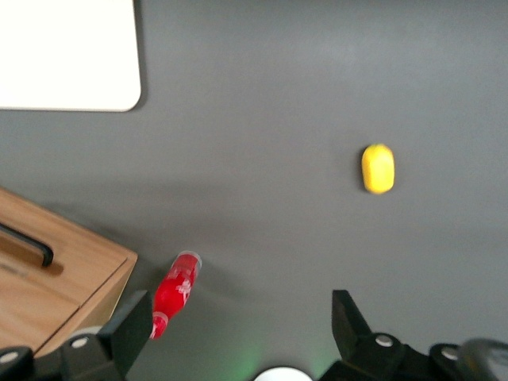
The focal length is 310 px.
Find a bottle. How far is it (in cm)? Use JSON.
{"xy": [171, 294], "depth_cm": 48.4}
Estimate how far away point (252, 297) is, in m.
0.622
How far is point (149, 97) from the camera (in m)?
0.510
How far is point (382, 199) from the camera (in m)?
0.549
